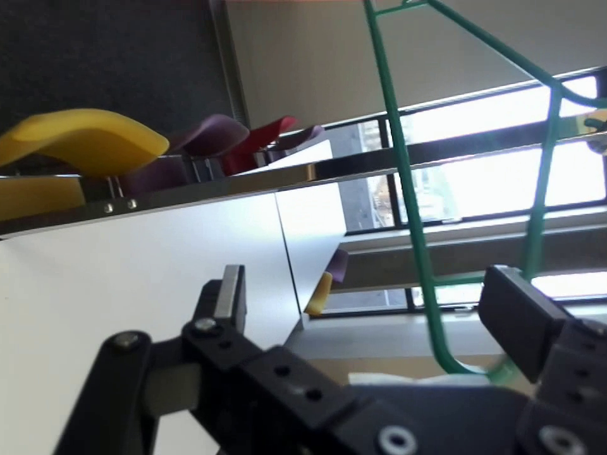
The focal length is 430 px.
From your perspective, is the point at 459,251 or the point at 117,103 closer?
the point at 117,103

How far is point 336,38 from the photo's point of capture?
140.54 inches

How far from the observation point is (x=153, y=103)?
8.099 feet

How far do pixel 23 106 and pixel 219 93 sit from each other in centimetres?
188.9

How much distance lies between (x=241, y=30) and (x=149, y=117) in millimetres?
1762

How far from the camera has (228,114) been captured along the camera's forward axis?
3.476 meters

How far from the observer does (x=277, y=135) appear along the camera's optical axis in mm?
2229

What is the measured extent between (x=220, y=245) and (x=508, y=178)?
2.927 meters

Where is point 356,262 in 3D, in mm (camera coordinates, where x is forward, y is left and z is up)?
(3642, -435, -293)

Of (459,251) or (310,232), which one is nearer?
(310,232)

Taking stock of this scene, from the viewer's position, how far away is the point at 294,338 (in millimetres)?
3949

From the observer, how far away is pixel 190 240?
1240mm

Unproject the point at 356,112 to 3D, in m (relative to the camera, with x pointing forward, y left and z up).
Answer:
(3.654, -0.442, 0.966)

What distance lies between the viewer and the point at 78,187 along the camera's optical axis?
49.98 inches

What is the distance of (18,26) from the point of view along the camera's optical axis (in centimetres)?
162.9

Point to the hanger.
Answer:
(408, 186)

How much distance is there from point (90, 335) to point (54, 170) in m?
0.752
